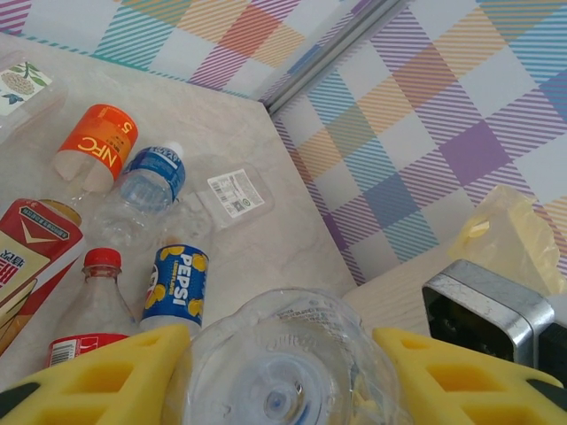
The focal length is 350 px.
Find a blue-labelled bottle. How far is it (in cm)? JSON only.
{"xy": [146, 189], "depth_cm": 37.0}
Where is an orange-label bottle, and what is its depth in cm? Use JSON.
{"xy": [104, 133], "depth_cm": 35.0}
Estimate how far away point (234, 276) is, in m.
0.467
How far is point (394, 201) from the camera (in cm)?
71.4
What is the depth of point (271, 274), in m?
0.525
